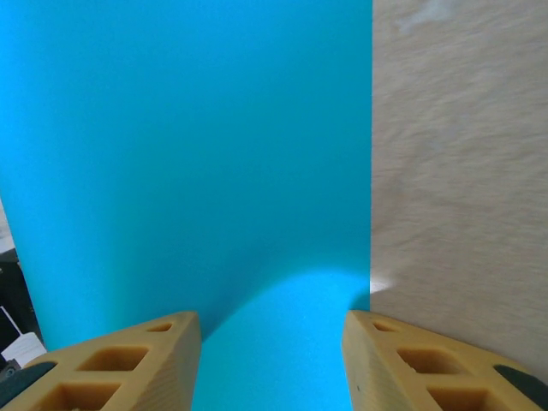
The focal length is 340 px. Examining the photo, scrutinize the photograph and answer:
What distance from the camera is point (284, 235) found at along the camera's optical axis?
0.09 m

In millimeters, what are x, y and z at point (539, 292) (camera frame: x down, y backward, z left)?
(16, -60, -48)

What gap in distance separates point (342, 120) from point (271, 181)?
0.074 ft

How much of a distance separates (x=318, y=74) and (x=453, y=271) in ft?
0.16

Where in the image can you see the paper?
(188, 154)

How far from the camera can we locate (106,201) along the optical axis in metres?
0.11

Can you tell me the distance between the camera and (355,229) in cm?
8.0

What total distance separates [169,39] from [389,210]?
6.8cm

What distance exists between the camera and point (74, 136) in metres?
0.11

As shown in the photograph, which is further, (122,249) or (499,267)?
(122,249)

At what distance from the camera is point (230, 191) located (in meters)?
0.09

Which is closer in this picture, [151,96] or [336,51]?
[336,51]

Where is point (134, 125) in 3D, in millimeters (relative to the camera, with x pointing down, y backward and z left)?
(-22, -96, 40)

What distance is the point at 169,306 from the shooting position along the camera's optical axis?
10.9 cm

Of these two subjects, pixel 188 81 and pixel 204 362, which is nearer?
pixel 188 81

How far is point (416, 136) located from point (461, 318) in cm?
4.0

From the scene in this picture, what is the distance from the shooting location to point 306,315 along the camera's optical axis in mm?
91

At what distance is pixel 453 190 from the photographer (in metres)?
0.07
